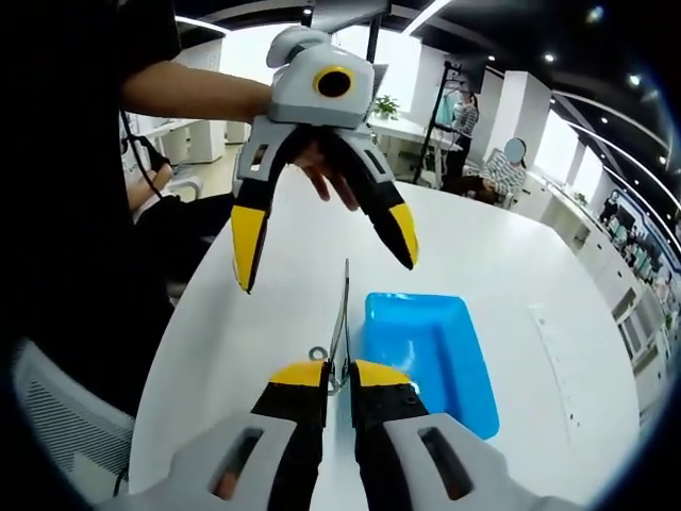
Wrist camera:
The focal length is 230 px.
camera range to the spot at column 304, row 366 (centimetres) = 9.6
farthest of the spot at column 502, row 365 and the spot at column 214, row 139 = spot at column 214, row 139
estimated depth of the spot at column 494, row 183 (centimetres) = 161.7
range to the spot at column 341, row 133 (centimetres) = 16.5
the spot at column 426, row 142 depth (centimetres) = 152.9
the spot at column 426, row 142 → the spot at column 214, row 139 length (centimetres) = 276.8
